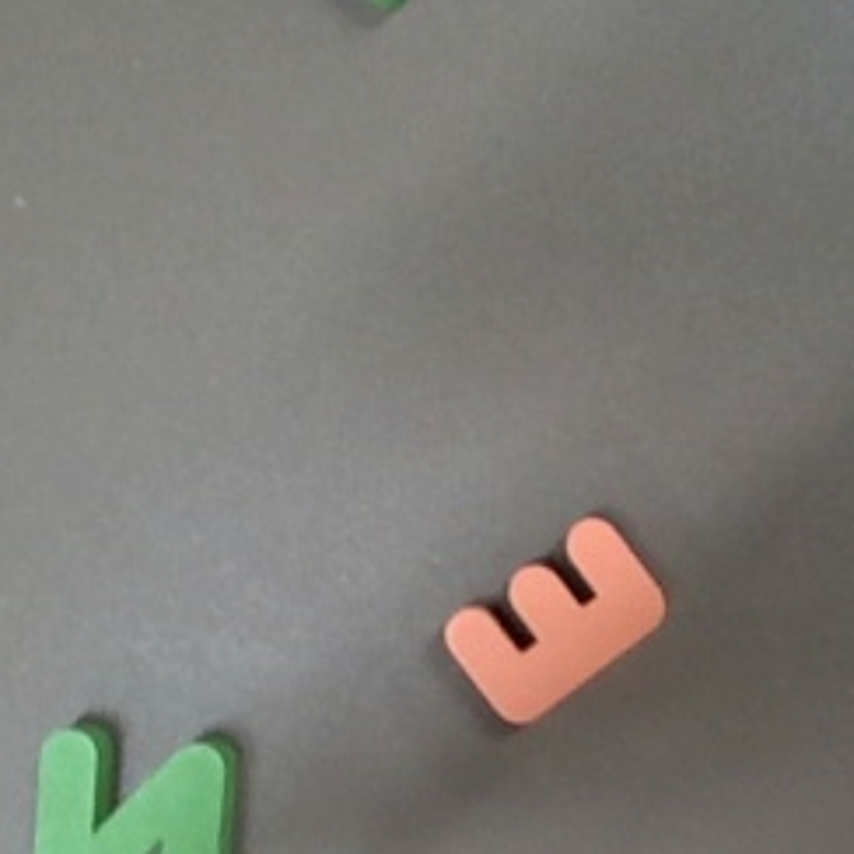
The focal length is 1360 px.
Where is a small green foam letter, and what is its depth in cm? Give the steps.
Pixel: (96, 838)
Endpoints: (35, 824), (234, 838)
Apparent span = sqrt((234 - 35)^2 + (838 - 824)^2) = 199 px
True span: about 3.2 cm
Distance from the camera = focal length * true span / apparent span = 1360 * 3.2 / 199 = 21.9 cm
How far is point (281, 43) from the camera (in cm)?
21.0
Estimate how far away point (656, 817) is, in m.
0.220
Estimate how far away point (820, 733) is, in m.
0.219
